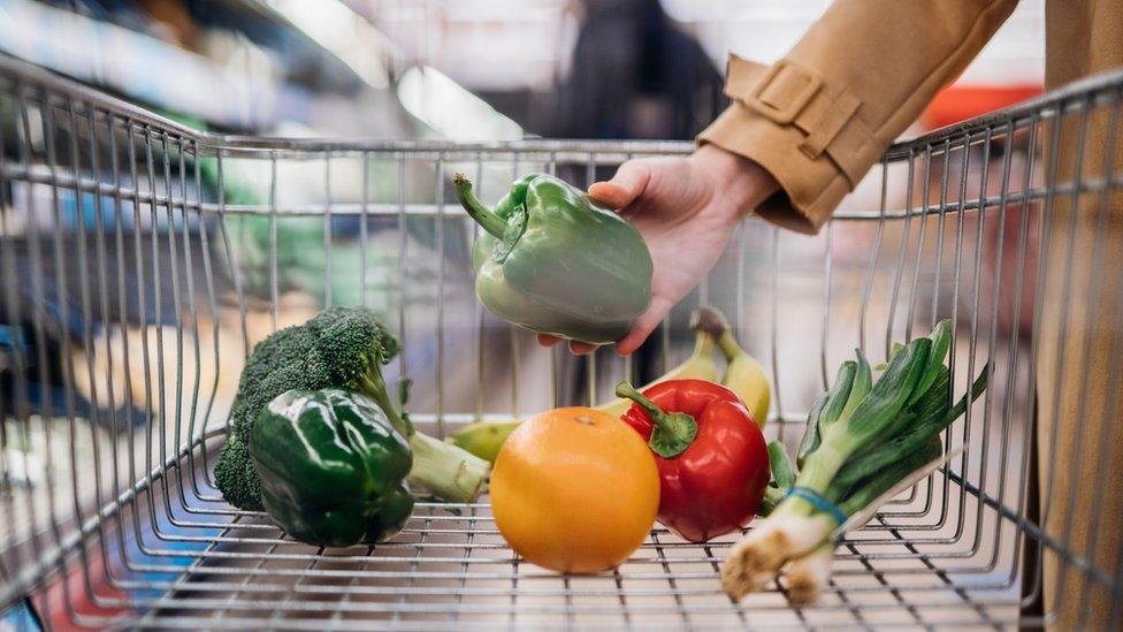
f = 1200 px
**I'm about to grab the green bell pepper near (558,261). How wide is it, in mm? Format: JSON**
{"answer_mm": 82}

**Kindly provide the distance between the coat cuff near (794,138) and the green bell pepper near (558,261). [mm] Format: JSON**
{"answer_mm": 172}

**How much length does the green bell pepper near (558,261) have, in mm? Format: JSON**
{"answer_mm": 130}

**Please work out how wide the broccoli is. [mm] Format: JSON**
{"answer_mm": 134}

**Given the leek bunch and the banana near (687,370), return the one closer to the camera. Format: JSON**
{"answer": "leek bunch"}

